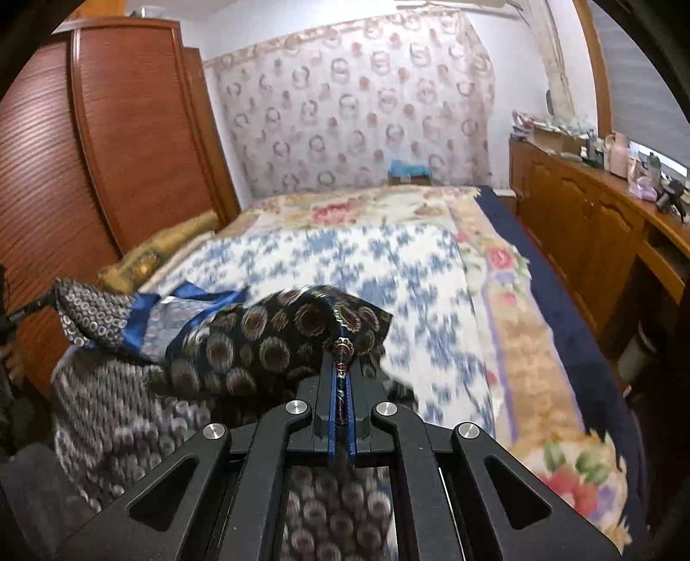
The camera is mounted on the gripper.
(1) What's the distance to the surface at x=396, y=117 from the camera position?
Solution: I'd estimate 166.5 cm.
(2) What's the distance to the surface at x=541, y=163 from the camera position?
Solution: I'd estimate 114.5 cm.
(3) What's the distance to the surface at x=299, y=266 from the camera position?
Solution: I'd estimate 37.3 cm.
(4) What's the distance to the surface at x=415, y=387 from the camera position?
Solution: I'd estimate 19.2 cm.
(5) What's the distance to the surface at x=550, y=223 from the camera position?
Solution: I'd estimate 118.2 cm.
